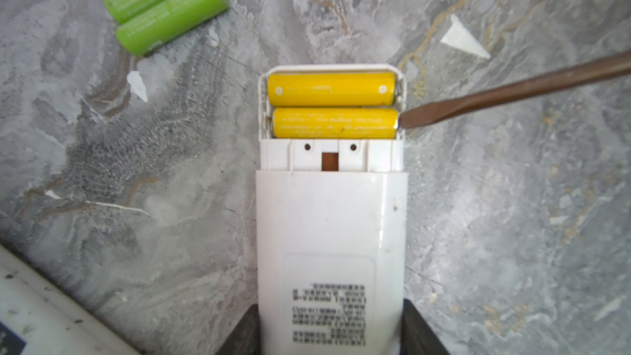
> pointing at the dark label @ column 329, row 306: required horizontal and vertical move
Jog 1 mm to the right and 16 mm up.
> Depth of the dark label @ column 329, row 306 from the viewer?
Around 81 mm.
